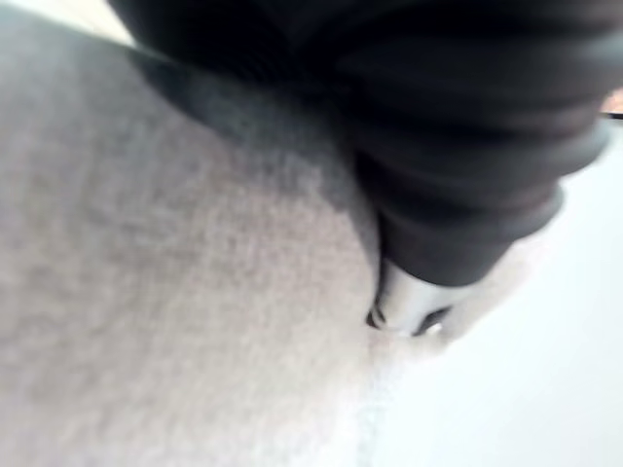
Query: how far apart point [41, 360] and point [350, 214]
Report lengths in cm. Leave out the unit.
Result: 5.9
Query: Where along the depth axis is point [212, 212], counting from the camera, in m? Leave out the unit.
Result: 0.052
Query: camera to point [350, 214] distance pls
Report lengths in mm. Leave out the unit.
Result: 70
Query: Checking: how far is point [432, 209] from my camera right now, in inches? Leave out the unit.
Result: 2.3
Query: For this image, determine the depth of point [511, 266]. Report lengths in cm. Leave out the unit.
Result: 8.3
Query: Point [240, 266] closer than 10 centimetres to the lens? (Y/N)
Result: Y
